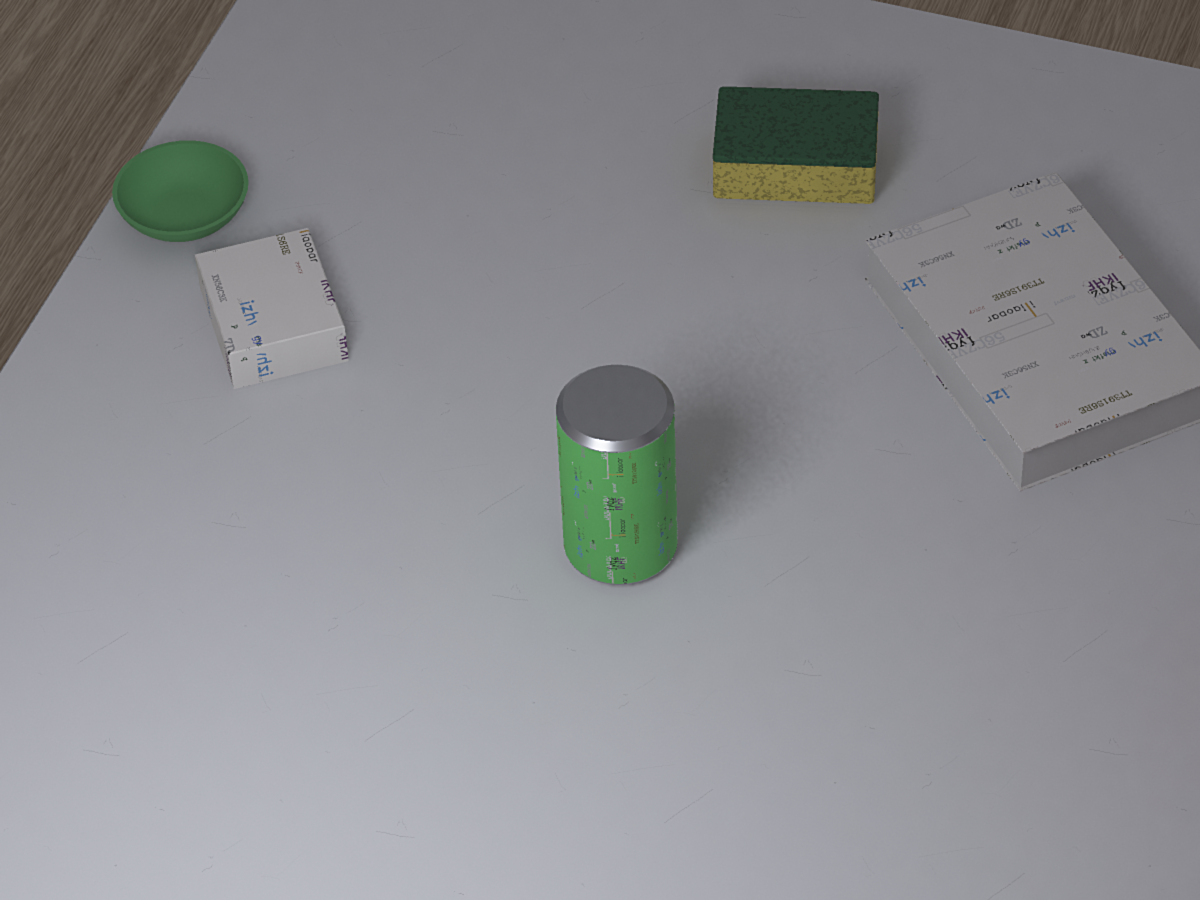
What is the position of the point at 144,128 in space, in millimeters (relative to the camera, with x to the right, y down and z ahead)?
(-414, -292, 3293)

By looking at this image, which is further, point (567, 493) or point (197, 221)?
point (197, 221)

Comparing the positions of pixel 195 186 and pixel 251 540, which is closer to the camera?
pixel 251 540

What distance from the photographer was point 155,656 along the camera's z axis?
6.753ft

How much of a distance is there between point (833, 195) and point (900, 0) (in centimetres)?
113.6

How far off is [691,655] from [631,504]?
9.4 cm

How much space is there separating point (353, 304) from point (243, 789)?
37.4 cm

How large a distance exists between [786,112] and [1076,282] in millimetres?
228

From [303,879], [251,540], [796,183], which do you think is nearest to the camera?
[303,879]

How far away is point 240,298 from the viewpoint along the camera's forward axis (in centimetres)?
220.3

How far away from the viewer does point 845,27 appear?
7.870 ft

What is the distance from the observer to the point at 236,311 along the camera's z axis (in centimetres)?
219.6

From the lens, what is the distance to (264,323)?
2188 mm

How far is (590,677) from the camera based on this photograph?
203.8 cm

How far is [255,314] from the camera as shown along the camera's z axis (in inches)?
86.36

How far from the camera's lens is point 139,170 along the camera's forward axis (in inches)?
90.63

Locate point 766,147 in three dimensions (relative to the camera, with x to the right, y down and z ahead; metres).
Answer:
(0.104, -0.189, 2.268)

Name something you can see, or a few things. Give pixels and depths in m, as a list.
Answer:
- can (617, 473): 2.007 m
- bowl (180, 190): 2.308 m
